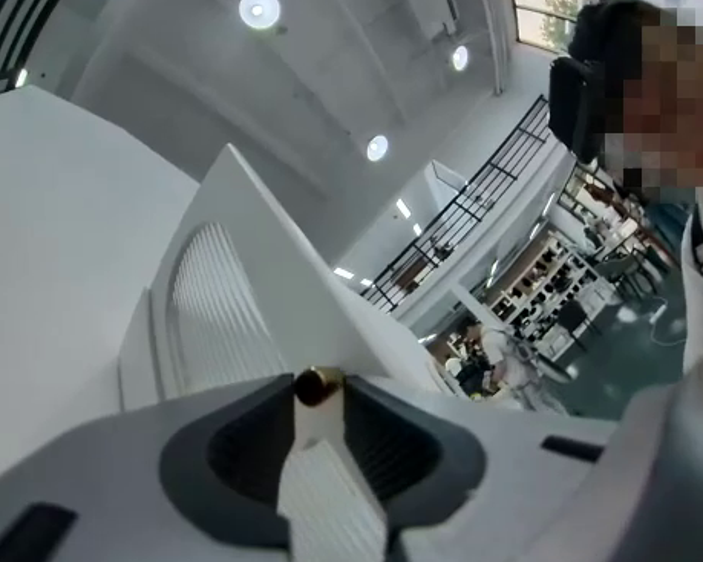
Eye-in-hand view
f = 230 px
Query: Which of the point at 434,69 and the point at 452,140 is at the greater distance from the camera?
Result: That would be the point at 452,140.
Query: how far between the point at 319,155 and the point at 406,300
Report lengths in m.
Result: Best guess: 3.80 m.
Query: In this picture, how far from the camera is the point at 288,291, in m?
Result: Close to 0.16 m.
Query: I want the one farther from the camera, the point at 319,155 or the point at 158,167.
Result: The point at 319,155, by depth.
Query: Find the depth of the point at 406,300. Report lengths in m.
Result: The camera is 5.09 m from the point at 406,300.
